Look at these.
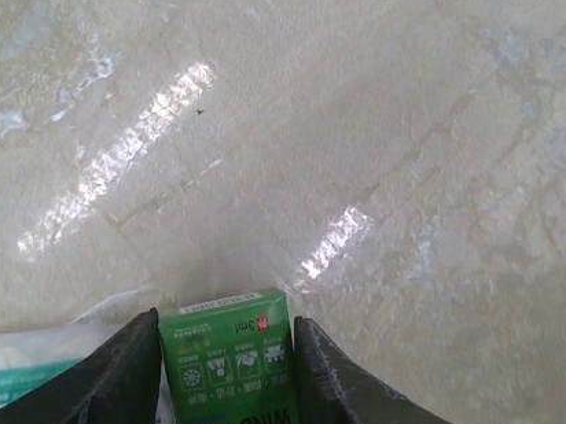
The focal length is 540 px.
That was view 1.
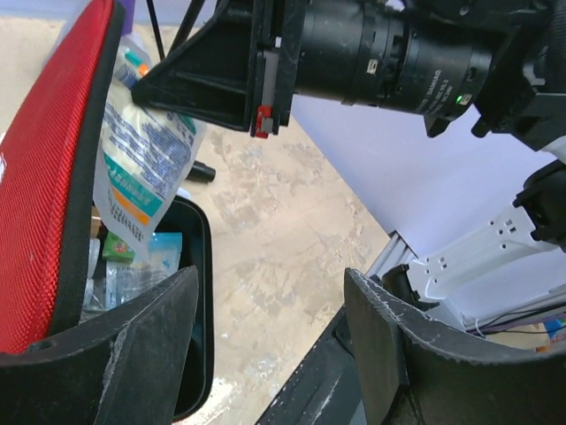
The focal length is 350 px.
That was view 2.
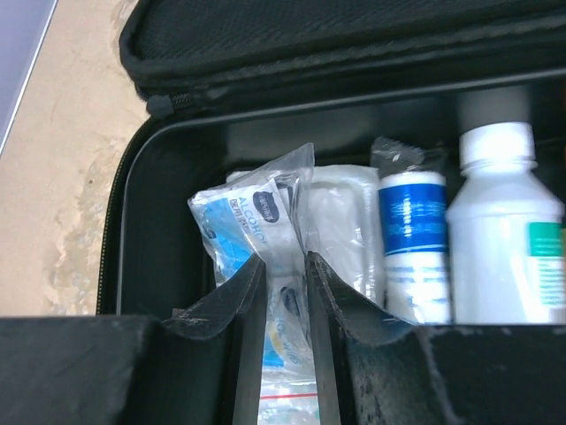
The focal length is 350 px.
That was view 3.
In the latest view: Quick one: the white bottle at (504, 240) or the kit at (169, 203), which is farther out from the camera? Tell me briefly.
My answer is the kit.
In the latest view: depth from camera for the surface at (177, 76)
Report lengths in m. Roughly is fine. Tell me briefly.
Close to 0.14 meters.
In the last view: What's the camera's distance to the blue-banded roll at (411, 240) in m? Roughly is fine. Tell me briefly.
The camera is 0.17 meters from the blue-banded roll at (411, 240).
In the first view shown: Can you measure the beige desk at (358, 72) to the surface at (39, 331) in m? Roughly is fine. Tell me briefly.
Around 0.13 meters.
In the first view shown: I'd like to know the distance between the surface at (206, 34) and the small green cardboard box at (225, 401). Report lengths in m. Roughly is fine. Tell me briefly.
About 0.12 meters, straight-line.
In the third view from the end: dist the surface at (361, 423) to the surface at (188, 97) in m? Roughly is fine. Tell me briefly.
I get 0.13 meters.
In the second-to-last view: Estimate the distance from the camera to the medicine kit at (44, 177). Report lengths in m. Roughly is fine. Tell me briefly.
Depth: 0.13 meters.
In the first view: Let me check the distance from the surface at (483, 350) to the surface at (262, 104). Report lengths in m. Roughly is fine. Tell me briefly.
It comes to 0.12 meters.
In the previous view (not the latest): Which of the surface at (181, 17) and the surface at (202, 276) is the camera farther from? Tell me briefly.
The surface at (181, 17), it's more distant.
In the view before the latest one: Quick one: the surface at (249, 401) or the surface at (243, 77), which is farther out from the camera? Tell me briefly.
Farther: the surface at (249, 401)
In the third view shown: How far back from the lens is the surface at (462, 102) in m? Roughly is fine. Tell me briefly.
The depth is 0.14 meters.
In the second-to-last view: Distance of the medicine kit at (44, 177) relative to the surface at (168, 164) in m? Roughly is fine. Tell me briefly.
Estimated: 0.11 meters.
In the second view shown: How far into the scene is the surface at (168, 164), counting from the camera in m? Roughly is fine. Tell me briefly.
The depth is 0.24 meters.
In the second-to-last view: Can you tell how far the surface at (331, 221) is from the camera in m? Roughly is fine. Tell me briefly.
0.75 meters or so.
